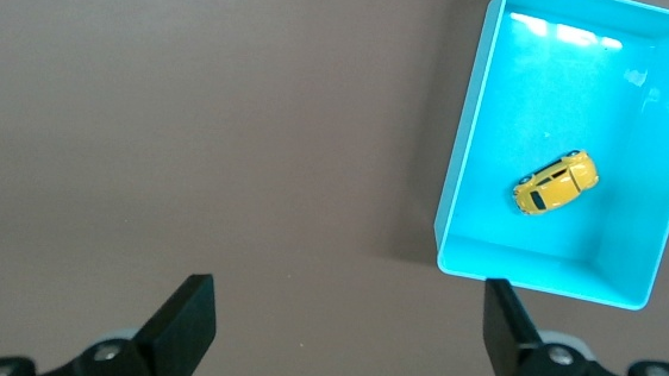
longest side of the small yellow car ... 10.5 centimetres
width across the small yellow car ... 4.8 centimetres
estimated depth of the small yellow car ... 55.7 centimetres
